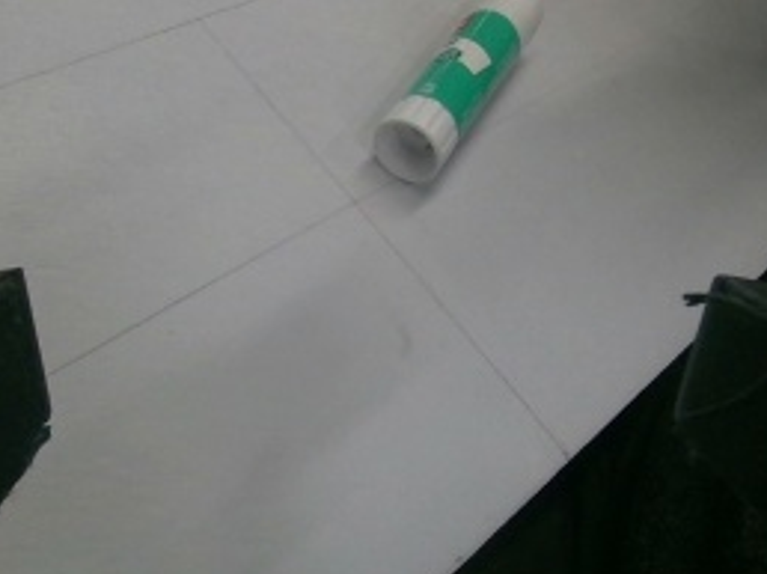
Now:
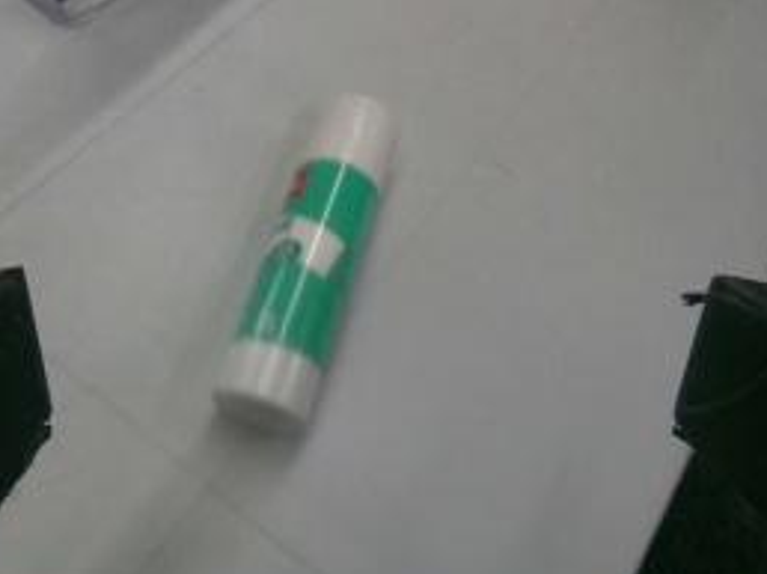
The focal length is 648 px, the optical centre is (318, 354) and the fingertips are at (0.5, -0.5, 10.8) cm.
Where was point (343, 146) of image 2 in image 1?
[502, 5]
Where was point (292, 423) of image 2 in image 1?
[429, 169]
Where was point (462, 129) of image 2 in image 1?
[586, 48]
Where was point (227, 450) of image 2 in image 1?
[371, 186]
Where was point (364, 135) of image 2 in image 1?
[518, 3]
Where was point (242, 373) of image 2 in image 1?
[406, 111]
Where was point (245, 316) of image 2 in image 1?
[412, 86]
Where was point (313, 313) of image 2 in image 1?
[461, 95]
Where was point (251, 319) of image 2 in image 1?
[418, 86]
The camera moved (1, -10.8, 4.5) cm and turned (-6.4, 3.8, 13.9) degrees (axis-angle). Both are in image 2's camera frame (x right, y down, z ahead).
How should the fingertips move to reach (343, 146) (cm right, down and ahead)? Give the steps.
Same point in image 1: (502, 5)
Lens distortion: small
With the camera's turn undone = (502, 5) rotated by (6.4, -3.8, -13.9) degrees = (365, -121)
Disparity in y = -121 - 146 = -267 px
Pixels from centre = -121 - 354 = -475 px
Depth = (focal length · move down - pixels from centre · move ahead) / disparity = (648 · (-10.8) - (-475) · 4.5) / (-267) = (-6998.4 - (-2137.5)) / (-267) = -4860.9 / (-267) = 18.2 cm
Right of the camera = (x - centre x) · depth / focal length = (343 - 318) · 18.2 / 648 = 0.7 cm
Down from the camera = (y - centre y) · depth / focal length = (146 - 354) · 18.2 / 648 = -5.8 cm
From the fingertips = (right, down, depth) - fingertips = (0.7, -5.8, 18.2) - (0.5, -0.5, 10.8) = (0.2, -5.3, 7.4) cm
Would closing now pinch that exact spot? no
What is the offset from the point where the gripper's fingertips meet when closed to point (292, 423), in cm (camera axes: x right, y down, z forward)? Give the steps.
Same point in image 1: (429, 169)
Lens distortion: small
With the camera's turn undone = (429, 169) rotated by (6.4, -3.8, -13.9) degrees = (331, 73)
Disparity in y = 73 - 423 = -350 px
Pixels from centre = 73 - 354 = -281 px
Depth = (focal length · move down - pixels from centre · move ahead) / disparity = (648 · (-10.8) - (-281) · 4.5) / (-350) = (-6998.4 - (-1264.5)) / (-350) = -5733.9 / (-350) = 16.4 cm
Right of the camera = (x - centre x) · depth / focal length = (292 - 318) · 16.4 / 648 = -0.7 cm
Down from the camera = (y - centre y) · depth / focal length = (423 - 354) · 16.4 / 648 = 1.7 cm
From the fingertips = (right, down, depth) - fingertips = (-0.7, 1.7, 16.4) - (0.5, -0.5, 10.8) = (-1.2, 2.2, 5.6) cm
Would closing now pinch that exact spot? no
